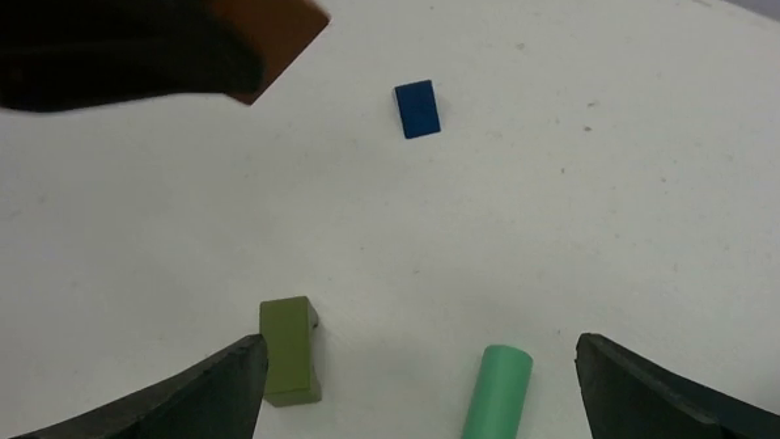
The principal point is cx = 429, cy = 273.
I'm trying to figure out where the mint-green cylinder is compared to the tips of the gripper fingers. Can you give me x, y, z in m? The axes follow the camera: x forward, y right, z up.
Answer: [0.125, 0.035, -0.061]
